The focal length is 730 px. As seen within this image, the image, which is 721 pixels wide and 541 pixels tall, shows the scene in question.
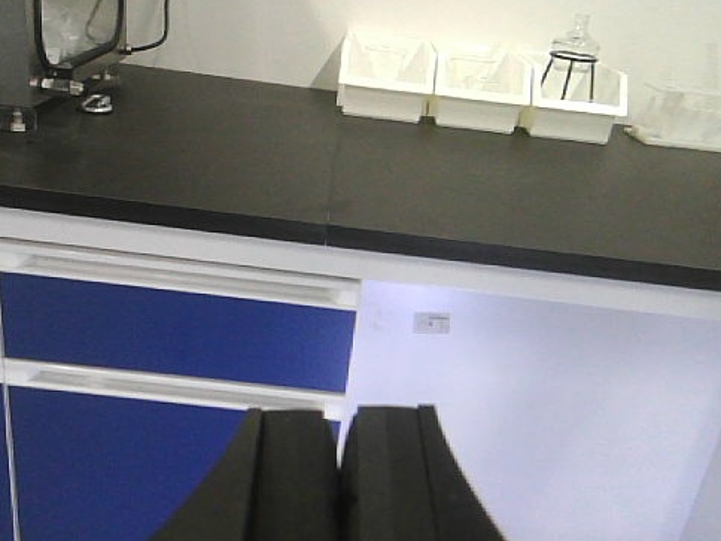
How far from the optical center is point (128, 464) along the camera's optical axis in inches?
34.61

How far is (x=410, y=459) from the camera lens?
0.321 ft

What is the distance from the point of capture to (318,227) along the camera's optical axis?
2.423 ft

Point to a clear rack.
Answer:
[702, 115]

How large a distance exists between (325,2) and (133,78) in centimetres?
36.8

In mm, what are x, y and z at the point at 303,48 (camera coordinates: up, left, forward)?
(413, 107, 1372)

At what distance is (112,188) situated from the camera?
0.759m

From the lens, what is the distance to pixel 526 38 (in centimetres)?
137.1

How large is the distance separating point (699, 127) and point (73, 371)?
1092 millimetres

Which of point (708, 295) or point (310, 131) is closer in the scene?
point (708, 295)

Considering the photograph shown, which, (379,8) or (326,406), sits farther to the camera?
(379,8)

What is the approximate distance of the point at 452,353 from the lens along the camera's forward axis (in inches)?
47.89

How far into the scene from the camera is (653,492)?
133.0cm

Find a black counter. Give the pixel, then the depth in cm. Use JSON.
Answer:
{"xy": [550, 200], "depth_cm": 90.5}

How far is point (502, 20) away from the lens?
4.448 ft

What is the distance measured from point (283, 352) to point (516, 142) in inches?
22.30

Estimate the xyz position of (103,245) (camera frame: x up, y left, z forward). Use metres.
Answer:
(0.026, 0.267, 0.761)

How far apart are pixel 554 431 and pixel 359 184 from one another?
646 millimetres

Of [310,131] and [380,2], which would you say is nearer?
[310,131]
